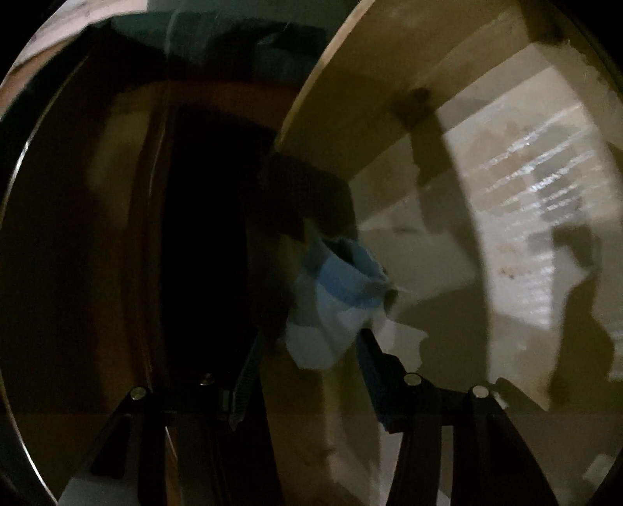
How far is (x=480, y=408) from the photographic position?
0.053 meters

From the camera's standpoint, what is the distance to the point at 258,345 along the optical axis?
10.9 cm

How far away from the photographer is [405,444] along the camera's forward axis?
0.047m

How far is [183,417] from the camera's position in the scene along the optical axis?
0.056m

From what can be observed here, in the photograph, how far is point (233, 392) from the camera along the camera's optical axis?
0.238 feet

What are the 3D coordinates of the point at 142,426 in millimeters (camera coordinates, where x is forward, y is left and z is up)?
(47, 50, -48)

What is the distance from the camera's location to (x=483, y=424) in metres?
0.046

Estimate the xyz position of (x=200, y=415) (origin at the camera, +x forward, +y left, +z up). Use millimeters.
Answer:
(59, 33, -46)

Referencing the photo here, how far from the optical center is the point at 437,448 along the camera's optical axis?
4.2cm

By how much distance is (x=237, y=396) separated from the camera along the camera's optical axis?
0.074 meters

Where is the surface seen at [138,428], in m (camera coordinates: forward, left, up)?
(0.046, 0.051, -0.048)

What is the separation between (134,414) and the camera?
0.051m
